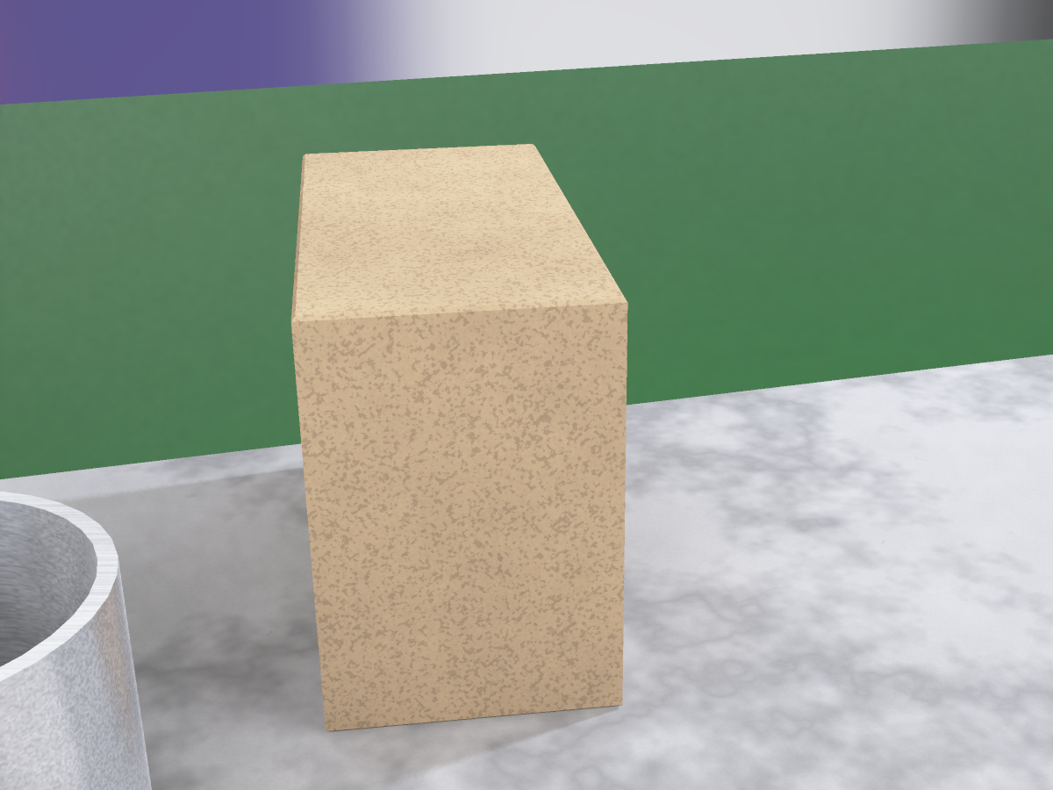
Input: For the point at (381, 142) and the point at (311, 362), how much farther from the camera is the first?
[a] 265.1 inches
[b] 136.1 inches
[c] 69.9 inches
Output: [b]
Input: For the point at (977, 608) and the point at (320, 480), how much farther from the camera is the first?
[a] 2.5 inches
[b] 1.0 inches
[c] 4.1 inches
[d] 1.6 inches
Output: [a]
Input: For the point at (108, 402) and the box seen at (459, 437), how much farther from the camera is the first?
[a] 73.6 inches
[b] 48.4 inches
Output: [a]
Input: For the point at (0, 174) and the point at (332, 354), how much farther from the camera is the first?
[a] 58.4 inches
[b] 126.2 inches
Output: [b]
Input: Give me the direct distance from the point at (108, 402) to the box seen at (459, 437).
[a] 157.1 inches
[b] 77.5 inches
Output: [b]
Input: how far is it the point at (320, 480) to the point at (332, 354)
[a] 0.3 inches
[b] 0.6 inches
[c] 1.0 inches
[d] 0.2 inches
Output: [c]
